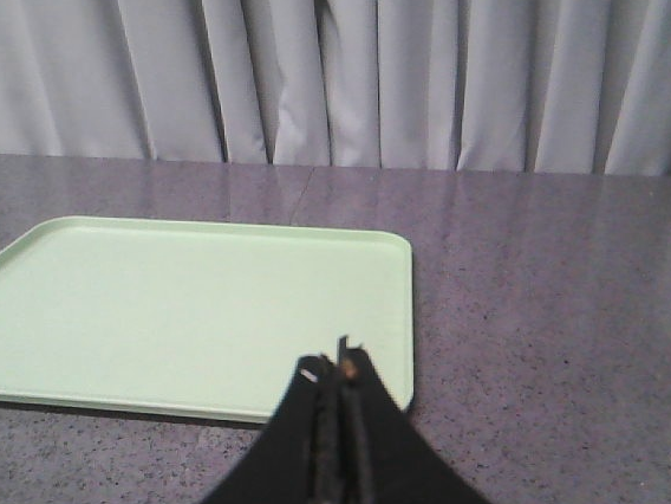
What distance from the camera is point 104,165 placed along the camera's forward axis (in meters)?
0.789

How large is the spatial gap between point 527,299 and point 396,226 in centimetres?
17.3

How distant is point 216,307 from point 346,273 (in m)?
0.120

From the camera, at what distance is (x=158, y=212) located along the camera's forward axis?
64.9 cm

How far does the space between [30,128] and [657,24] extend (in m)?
0.815

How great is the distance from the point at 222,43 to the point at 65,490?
57.9 cm

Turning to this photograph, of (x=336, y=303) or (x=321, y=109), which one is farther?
(x=321, y=109)

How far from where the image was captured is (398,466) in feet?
0.246

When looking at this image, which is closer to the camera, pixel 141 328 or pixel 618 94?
pixel 141 328

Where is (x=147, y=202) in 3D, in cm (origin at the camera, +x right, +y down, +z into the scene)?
(-21.9, -5.7, 67.3)

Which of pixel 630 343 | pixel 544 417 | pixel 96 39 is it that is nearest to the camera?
pixel 544 417

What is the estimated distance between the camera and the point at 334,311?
467 mm

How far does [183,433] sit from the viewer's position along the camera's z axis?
0.354 metres

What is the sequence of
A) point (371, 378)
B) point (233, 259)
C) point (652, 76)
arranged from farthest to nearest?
1. point (652, 76)
2. point (233, 259)
3. point (371, 378)

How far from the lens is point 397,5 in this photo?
0.671 metres

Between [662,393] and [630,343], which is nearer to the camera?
[662,393]

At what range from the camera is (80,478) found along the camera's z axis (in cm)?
32.4

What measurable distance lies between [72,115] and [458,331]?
2.099 ft

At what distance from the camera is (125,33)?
2.478 ft

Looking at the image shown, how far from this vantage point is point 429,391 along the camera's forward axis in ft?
1.274

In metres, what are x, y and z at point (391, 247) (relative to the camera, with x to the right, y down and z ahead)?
(0.054, -0.004, 0.565)

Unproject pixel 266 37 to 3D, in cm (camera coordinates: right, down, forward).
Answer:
(-8.8, -27.3, 73.7)

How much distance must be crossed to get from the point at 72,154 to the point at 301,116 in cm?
34.5
